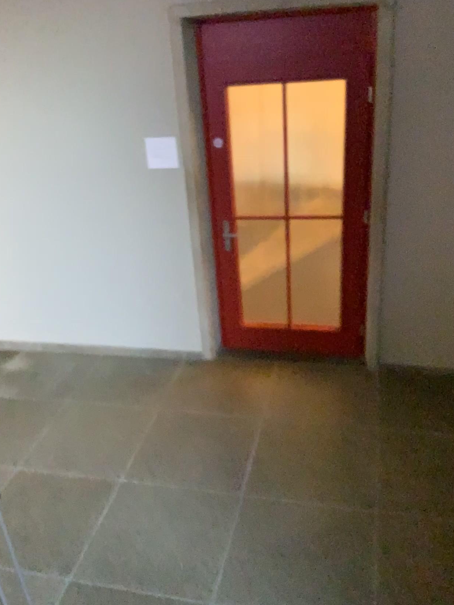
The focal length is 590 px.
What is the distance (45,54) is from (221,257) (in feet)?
5.87

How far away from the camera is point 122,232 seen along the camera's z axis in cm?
426

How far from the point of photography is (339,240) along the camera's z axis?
406 cm

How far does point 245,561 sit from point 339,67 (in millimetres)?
2841

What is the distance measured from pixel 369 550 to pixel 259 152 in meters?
2.46

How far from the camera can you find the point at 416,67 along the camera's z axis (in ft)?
11.0

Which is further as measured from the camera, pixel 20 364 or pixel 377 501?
pixel 20 364

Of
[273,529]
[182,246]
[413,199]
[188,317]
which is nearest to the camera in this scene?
[273,529]

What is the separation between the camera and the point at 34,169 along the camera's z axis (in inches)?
165

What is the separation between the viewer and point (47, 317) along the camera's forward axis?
4.77m

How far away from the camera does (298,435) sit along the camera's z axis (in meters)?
3.75

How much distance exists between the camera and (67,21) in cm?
366

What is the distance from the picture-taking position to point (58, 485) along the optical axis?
3.51m

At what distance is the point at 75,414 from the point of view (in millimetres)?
4136

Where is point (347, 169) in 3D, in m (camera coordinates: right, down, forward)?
(0.78, -0.86, 3.84)

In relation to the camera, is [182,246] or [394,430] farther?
[182,246]

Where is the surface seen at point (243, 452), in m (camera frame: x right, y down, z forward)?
(0.10, 0.92, 3.65)

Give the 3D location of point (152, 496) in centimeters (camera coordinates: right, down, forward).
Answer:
(-42, 110, 338)

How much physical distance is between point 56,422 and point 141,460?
78cm

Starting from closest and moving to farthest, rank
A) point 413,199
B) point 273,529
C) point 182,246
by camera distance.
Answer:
1. point 273,529
2. point 413,199
3. point 182,246

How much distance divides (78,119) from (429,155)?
7.46 ft

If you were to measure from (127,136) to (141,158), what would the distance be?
167 mm

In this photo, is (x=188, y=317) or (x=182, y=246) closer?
(x=182, y=246)
